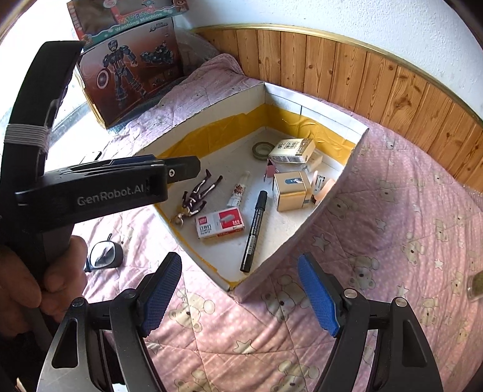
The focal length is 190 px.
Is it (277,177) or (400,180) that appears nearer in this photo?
(277,177)

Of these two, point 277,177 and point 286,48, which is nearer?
point 277,177

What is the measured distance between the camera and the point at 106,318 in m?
0.05

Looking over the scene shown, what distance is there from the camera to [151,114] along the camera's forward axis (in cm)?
55.0

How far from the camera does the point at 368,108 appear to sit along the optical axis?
43.9 centimetres

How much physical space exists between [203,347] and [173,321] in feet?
0.18

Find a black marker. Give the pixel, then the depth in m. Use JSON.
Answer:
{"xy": [254, 231], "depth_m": 0.278}

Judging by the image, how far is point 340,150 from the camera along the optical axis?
0.31 meters

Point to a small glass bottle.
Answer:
(479, 281)

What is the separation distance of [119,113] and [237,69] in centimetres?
49.2

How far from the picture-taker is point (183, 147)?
29.8 cm

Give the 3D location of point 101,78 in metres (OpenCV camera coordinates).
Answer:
(-0.484, -0.417, 0.438)

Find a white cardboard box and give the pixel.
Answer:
[282, 241]

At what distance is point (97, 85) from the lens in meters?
0.44

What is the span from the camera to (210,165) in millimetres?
371

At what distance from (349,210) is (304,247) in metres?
0.11

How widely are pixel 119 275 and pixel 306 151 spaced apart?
1.256 feet

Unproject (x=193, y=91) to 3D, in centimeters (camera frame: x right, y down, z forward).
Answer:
(-16.7, -37.5, 59.6)

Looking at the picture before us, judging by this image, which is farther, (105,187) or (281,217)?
(281,217)

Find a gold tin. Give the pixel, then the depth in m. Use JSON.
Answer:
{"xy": [291, 191], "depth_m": 0.272}

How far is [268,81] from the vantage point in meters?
0.62
